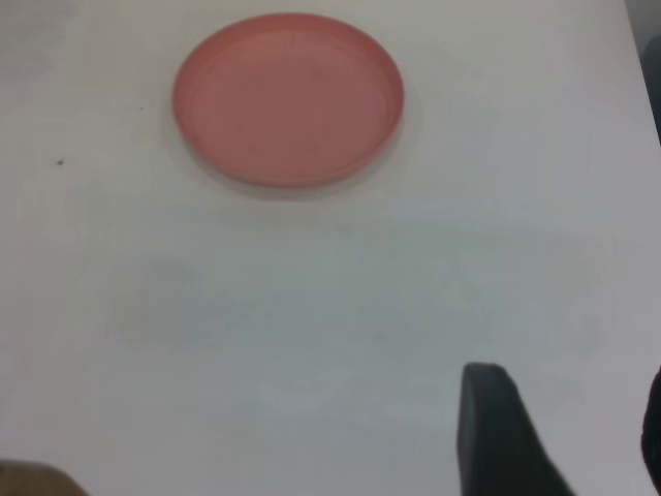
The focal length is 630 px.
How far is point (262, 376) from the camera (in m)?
0.438
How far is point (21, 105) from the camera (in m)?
0.569
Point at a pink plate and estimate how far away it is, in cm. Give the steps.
Position in the image: (287, 98)
Edges: (174, 100), (403, 100)
Size in the image = 403 - 174 = 229 px
Real size ≈ 20.4 cm
Distance from the camera = focal length * real size / size in the image = 630 * 20.4 / 229 = 56.1 cm
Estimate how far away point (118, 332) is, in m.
0.455
